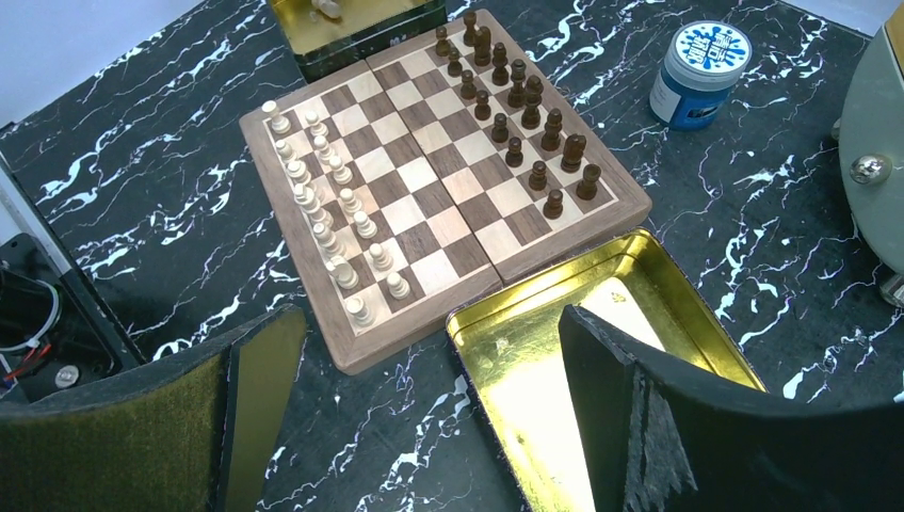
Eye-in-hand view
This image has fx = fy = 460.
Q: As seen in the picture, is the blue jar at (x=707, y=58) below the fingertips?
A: no
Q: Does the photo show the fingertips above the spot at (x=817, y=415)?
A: yes
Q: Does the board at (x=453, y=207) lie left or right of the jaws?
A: right
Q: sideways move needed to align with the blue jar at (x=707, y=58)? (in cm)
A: 22.4 centimetres right
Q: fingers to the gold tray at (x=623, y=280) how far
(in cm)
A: 27.0 centimetres
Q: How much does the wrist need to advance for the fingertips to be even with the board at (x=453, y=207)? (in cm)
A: 20.6 centimetres
